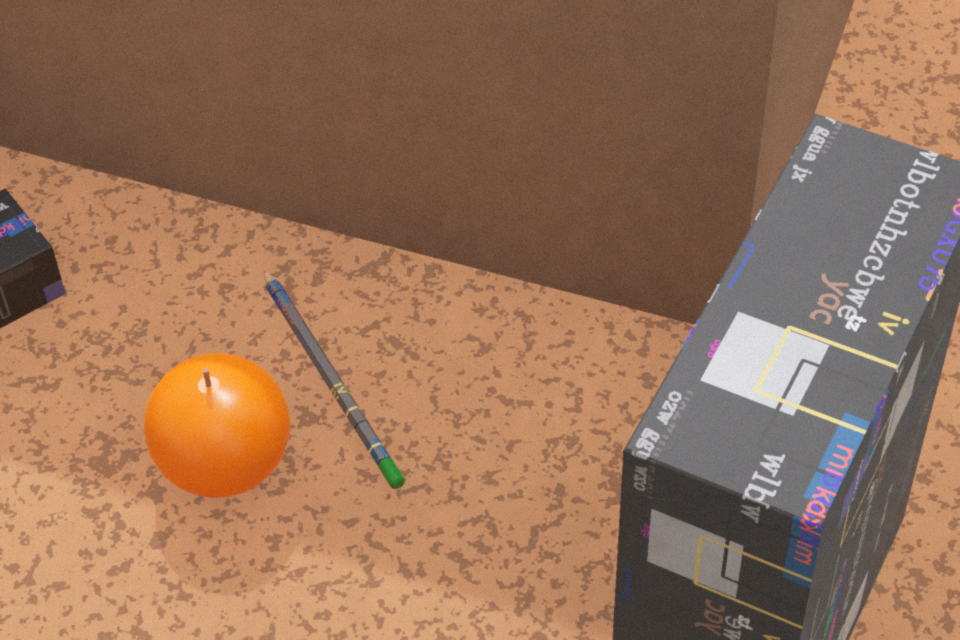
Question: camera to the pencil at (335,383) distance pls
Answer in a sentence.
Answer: Relative to the camera, the pencil at (335,383) sits at a depth of 35.1 inches.

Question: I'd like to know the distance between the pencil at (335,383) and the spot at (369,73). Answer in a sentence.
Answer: Between the pencil at (335,383) and the spot at (369,73), the distance is 5.5 inches.

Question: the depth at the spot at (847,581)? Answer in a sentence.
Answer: The image puts the spot at (847,581) at a depth of 28.2 inches.

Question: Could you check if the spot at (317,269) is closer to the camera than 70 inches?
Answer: Yes

